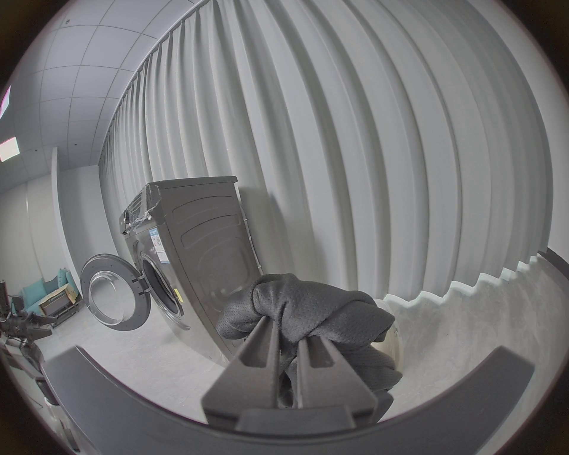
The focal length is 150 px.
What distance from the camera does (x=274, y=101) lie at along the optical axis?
26.33 inches

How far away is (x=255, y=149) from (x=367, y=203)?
662 mm

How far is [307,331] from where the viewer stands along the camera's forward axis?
6.1 centimetres

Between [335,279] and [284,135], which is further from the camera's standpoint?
[335,279]

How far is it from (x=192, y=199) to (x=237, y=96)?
2.354 feet

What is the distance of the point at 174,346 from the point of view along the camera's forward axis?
2.309 ft

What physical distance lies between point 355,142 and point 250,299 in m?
0.73

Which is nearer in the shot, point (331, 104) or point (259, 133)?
point (331, 104)

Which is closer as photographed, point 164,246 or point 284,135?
point 164,246

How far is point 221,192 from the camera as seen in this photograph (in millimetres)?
612

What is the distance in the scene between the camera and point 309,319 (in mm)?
62

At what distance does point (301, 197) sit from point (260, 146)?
35.4cm

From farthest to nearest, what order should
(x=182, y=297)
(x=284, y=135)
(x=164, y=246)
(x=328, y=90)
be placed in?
(x=284, y=135) > (x=328, y=90) > (x=182, y=297) > (x=164, y=246)

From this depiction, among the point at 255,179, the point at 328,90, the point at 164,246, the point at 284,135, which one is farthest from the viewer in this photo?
the point at 255,179

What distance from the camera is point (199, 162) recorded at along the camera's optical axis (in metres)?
0.95

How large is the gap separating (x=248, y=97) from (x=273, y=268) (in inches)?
40.09

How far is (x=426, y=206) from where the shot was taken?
0.56m

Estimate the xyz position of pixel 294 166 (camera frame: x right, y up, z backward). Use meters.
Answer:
(0.047, 0.314, -0.758)

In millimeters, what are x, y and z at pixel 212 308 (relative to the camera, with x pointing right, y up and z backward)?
(-262, -293, -481)

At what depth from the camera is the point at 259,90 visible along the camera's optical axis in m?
0.63

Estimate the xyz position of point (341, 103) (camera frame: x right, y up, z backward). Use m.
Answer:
(0.248, 0.548, -0.548)

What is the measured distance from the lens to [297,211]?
2.620 ft

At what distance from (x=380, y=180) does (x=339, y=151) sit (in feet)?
0.75
